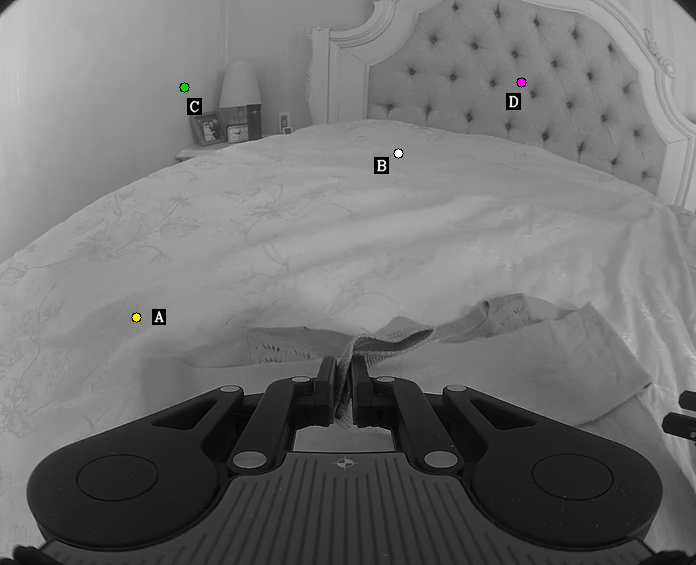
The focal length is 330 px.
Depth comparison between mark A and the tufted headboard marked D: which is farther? It would be the tufted headboard marked D.
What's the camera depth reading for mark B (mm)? Maybe 772 millimeters.
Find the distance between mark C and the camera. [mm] I'd estimate 1206 millimeters.
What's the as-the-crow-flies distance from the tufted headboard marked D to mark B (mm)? That's roughly 700 millimeters.
